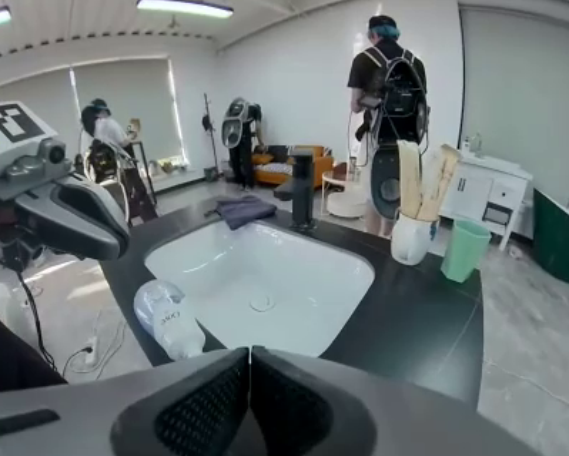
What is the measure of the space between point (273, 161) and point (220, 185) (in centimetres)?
102.6

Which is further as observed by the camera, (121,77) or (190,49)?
(190,49)

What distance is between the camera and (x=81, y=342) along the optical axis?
875 millimetres

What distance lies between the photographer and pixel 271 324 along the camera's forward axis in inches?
16.53

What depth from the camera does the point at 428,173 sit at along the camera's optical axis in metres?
0.350

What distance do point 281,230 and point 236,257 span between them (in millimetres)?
149

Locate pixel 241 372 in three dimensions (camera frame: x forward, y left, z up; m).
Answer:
(0.090, 0.019, -0.070)

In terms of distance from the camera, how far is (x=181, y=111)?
131.31 inches

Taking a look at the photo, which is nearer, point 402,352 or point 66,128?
point 402,352

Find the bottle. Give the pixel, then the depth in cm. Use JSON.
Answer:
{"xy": [166, 319], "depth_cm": 20.5}

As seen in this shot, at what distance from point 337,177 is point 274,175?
3.634 ft

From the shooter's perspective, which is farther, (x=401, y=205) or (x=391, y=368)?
(x=401, y=205)

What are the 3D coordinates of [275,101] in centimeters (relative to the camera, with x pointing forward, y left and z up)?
(330.9, 9.9, 208.0)

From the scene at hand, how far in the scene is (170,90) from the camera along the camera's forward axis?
311.5 centimetres

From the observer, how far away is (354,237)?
0.482 metres

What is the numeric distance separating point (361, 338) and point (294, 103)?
3572mm

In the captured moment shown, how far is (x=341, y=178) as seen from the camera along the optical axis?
2.406 meters

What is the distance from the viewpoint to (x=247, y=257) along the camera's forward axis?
0.565 metres
